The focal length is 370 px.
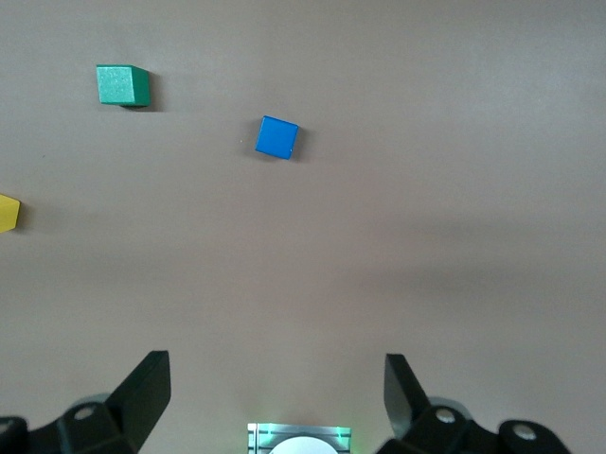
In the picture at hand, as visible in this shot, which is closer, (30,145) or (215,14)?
(215,14)

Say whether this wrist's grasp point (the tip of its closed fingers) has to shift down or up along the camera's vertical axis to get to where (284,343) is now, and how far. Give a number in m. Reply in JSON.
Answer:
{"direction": "down", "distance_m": 0.142}

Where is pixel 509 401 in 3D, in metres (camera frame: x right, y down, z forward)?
(0.376, 0.319, 0.668)

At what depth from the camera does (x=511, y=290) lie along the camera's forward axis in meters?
0.612

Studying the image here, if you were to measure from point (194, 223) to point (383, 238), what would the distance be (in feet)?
0.997

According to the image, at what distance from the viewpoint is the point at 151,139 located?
0.551 metres

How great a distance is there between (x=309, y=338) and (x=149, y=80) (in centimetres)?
48.0

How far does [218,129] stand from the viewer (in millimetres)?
547

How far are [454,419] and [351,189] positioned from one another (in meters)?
0.482

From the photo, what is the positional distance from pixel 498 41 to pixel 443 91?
9.9cm

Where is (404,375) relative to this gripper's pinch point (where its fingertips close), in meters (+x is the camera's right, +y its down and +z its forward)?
(0.045, -0.008, -0.037)

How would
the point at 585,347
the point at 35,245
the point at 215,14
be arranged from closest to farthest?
the point at 215,14 < the point at 35,245 < the point at 585,347

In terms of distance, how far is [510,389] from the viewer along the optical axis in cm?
66.2

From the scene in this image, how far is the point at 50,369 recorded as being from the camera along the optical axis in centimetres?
65.7

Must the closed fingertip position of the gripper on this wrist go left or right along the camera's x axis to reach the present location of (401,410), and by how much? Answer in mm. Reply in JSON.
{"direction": "right", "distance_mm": 43}

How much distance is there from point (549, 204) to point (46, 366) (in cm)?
90.4

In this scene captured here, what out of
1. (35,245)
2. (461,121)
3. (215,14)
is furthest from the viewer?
(35,245)

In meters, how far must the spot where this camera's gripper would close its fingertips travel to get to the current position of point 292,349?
0.503

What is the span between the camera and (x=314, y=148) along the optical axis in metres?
0.554

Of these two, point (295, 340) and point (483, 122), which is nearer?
point (483, 122)

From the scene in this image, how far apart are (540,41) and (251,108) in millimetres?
422

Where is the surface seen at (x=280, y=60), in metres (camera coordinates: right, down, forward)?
(-0.036, -0.241, 0.522)

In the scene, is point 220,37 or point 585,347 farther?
point 585,347

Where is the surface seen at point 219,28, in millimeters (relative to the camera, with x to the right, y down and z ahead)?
(-121, -281, 512)

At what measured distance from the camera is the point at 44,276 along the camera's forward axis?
0.611 m

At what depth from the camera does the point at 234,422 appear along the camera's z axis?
2.245ft

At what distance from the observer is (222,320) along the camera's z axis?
2.063 feet
